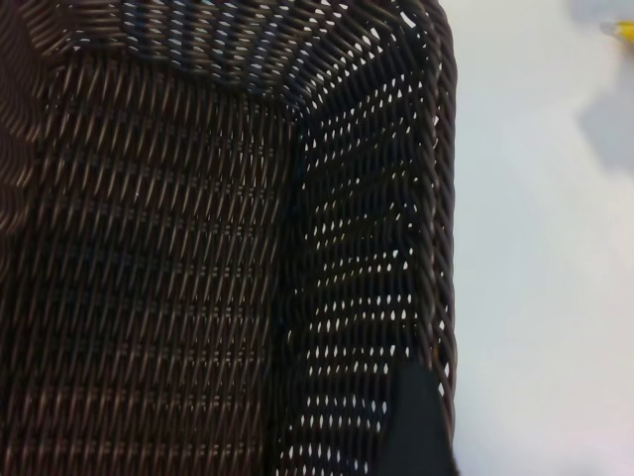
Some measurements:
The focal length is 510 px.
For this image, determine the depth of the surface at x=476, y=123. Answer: ~0.392 m
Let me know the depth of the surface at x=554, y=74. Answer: ~0.443 m
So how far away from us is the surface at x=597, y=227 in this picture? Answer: ~0.434 m
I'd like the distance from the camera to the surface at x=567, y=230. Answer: ~0.418 m
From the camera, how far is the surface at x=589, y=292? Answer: ~0.417 m
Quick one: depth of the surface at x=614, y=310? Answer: ~0.426 m
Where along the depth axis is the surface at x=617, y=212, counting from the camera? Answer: ~0.449 m
